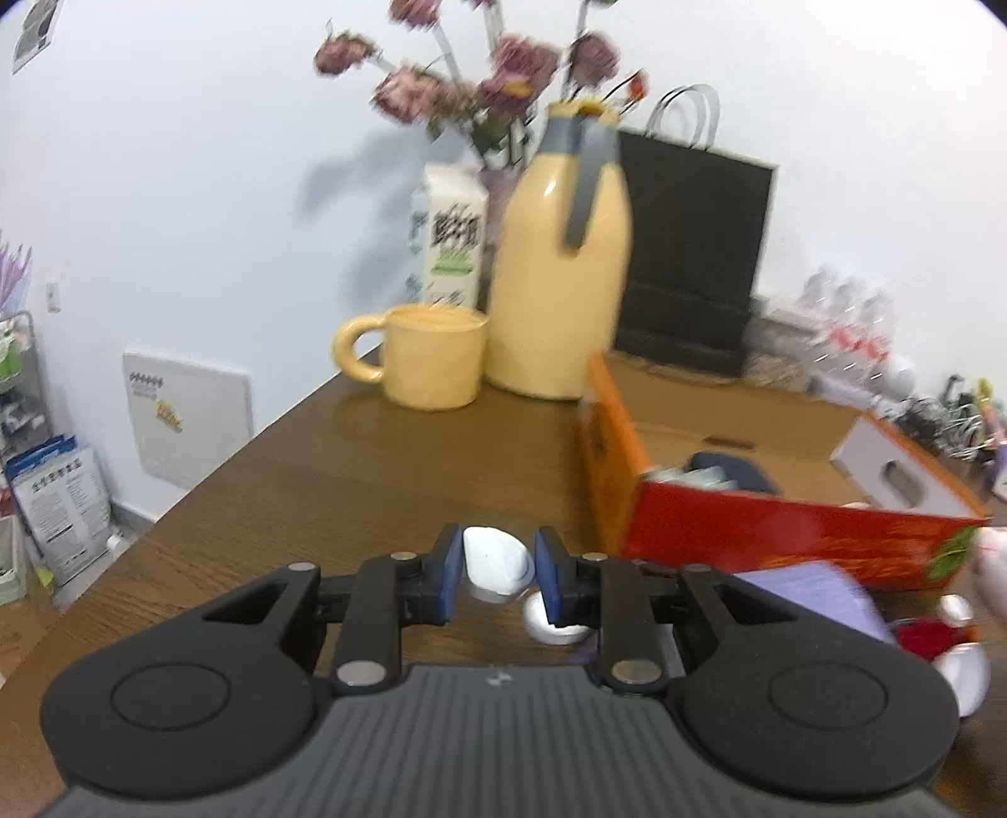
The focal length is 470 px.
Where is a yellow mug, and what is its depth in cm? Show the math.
Pixel: (435, 355)
Opposite edges: (330, 348), (484, 362)
Size in pixels = sqrt((484 - 330)^2 + (362 - 348)^2) = 155 px
Actual size ≈ 14.5 cm
Depth = focal length * actual size / size in pixels = 470 * 14.5 / 155 = 44.0 cm
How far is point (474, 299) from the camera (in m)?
0.560
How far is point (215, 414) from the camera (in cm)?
86.4
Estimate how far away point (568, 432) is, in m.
0.418
